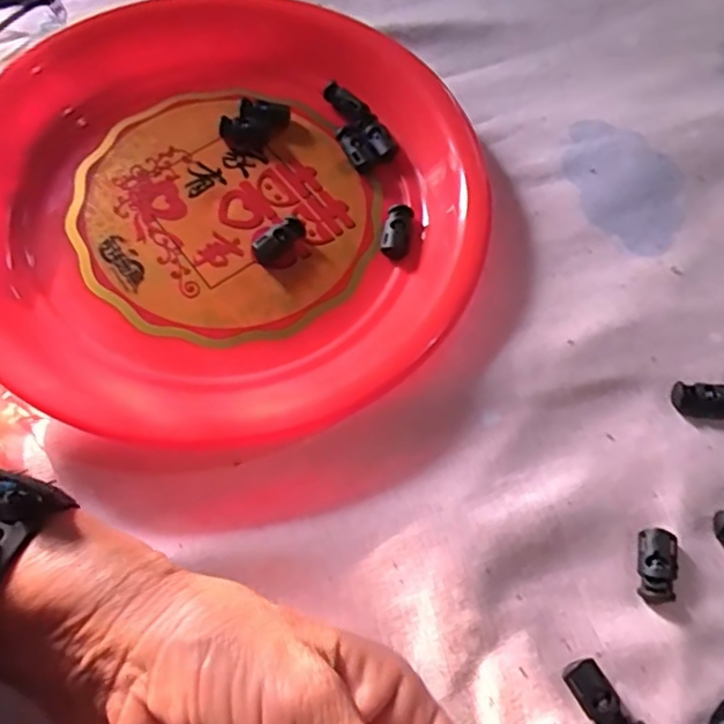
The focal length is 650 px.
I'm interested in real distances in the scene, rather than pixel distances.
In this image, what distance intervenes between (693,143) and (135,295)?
0.990 feet

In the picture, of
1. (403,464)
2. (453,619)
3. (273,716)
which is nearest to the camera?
(273,716)

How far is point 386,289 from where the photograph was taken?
1.047ft

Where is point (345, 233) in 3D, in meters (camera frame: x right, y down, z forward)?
(-0.008, -0.065, 0.330)

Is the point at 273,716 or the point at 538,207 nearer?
the point at 273,716

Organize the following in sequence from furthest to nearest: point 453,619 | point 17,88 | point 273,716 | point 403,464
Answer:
1. point 17,88
2. point 403,464
3. point 453,619
4. point 273,716

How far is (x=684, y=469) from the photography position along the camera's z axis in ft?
0.94

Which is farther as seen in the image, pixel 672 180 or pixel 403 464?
pixel 672 180

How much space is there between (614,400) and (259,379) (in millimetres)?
161

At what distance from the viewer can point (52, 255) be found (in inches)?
12.15

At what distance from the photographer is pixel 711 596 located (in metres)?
0.27

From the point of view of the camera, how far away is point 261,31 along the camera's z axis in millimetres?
362

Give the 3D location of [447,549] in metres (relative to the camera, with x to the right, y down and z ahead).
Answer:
(0.034, 0.075, 0.266)

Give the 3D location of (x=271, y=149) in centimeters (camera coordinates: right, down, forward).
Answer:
(-4.8, -11.4, 34.7)

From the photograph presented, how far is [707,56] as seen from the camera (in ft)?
1.27

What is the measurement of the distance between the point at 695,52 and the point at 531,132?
122 mm

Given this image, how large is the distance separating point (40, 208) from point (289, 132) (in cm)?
13.4

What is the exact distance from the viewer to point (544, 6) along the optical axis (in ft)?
1.32

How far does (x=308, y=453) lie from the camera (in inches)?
11.05

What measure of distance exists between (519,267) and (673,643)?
0.564 feet

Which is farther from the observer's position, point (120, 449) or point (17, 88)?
point (17, 88)

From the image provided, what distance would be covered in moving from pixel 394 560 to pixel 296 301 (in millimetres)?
127

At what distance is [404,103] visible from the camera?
0.35 metres
